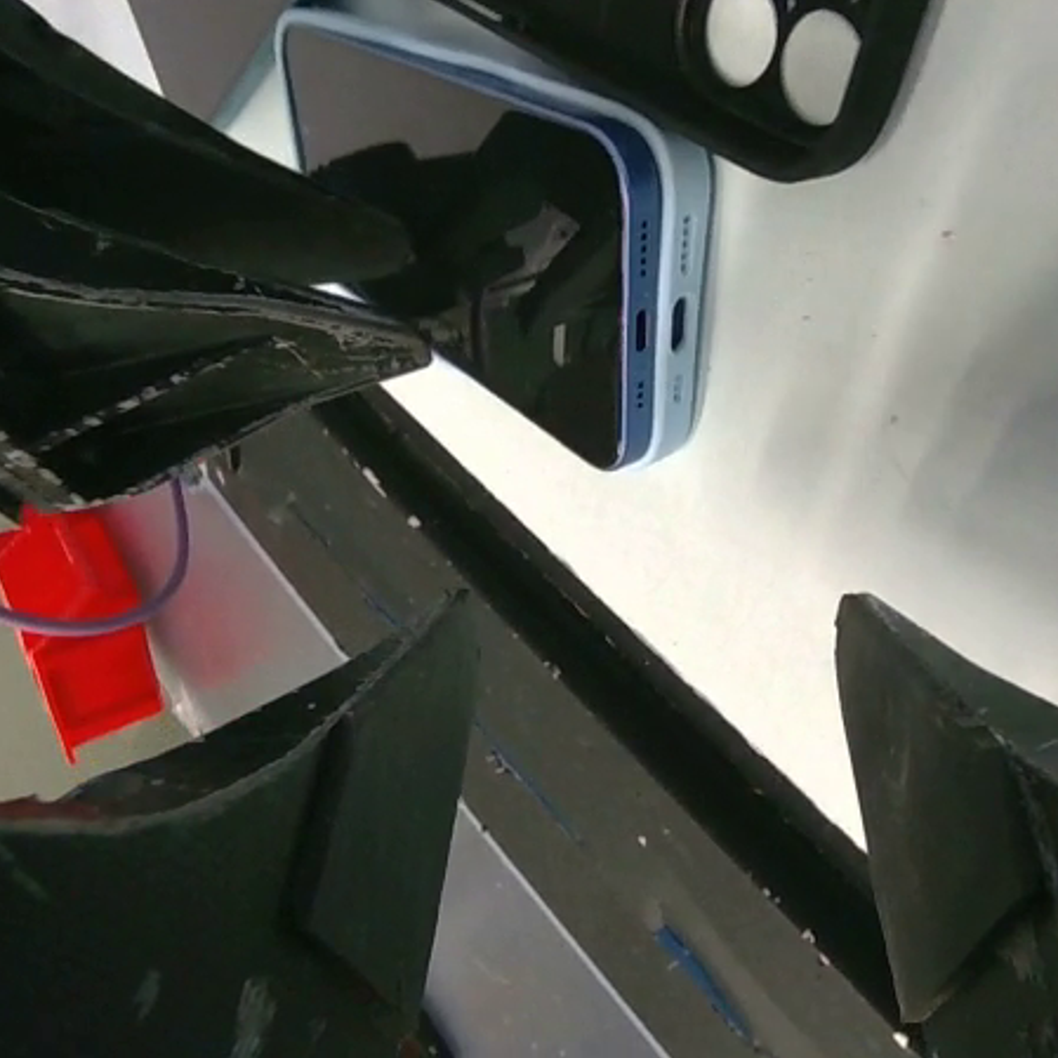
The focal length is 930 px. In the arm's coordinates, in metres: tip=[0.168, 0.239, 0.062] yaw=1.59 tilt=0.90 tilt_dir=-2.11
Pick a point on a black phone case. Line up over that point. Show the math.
Black phone case: at (611, 5)
Spot straight below the gripper: (834, 514)
Offset right in the picture ≈ -0.052 m
Offset up in the picture ≈ 0.089 m
Picture right, in the arm's axes = (cos(yaw), sin(yaw)) = (cos(1.59), sin(1.59)) = (-0.019, 1.000)
Picture up, in the arm's axes = (-sin(yaw), cos(yaw)) = (-1.000, -0.019)
Move = offset right × picture right + offset up × picture up = -0.052 × (-0.019, 1.000) + 0.089 × (-1.000, -0.019) = (-0.088, -0.054) m
Goal = tip + move = (0.168, 0.239) + (-0.088, -0.054) = (0.080, 0.185) m
Distance to move = √((-0.088)² + (-0.054)²) = 0.103 m
Lined up already (within 0.02 m)? 0.103 ≥ 0.02, so no
